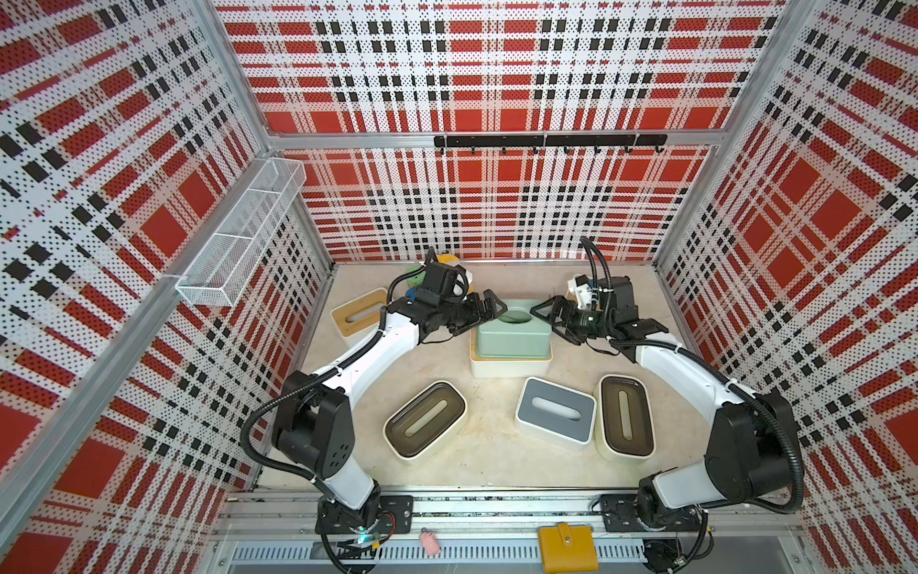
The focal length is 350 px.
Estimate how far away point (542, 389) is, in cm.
88.4
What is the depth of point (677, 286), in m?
1.170
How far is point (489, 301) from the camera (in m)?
0.742
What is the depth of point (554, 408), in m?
0.870
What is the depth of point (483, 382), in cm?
95.1
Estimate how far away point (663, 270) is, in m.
1.257
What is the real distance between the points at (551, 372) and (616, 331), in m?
0.338
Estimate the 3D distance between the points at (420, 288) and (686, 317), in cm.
91.4
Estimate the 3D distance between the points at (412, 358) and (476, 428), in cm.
27.1
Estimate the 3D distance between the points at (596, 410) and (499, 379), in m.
0.260
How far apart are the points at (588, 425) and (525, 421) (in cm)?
14.7
